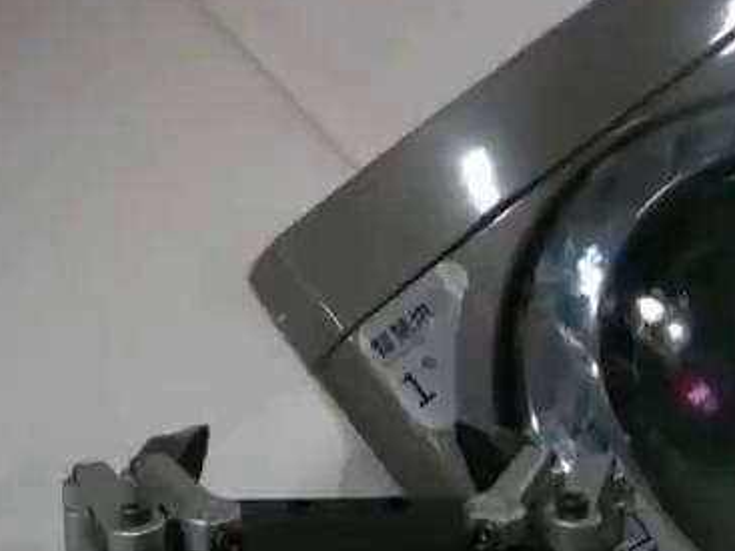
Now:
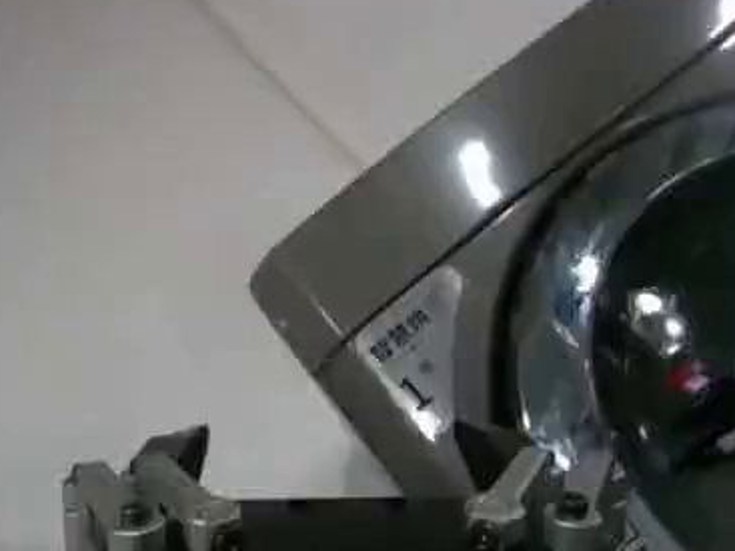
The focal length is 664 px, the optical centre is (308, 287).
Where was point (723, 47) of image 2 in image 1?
[729, 47]
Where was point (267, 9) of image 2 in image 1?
[269, 12]
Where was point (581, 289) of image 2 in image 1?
[585, 291]
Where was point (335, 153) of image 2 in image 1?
[330, 153]
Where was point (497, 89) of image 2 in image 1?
[497, 89]
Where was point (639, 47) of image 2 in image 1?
[645, 46]
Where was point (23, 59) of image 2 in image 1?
[23, 58]
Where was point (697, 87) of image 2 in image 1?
[702, 87]
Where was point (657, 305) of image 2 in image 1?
[660, 310]
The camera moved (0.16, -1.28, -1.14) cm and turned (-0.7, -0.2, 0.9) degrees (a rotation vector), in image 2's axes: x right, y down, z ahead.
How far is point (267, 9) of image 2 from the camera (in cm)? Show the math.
Same point in image 1: (269, 12)
Lens distortion: small
Without the rotation = (269, 12) rotated by (0.7, 0.2, -0.9) degrees = (267, 3)
Parallax in y = 3 − 9 = -6 px, too small to triangulate
Estimated depth ≈ 196.9 cm
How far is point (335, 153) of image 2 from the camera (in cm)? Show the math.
Same point in image 1: (330, 153)
Lens distortion: small
Without the rotation = (330, 153) rotated by (0.7, 0.2, -0.9) degrees = (330, 144)
Parallax in y = 144 − 153 = -9 px, too small to triangulate
Estimated depth ≈ 170.2 cm
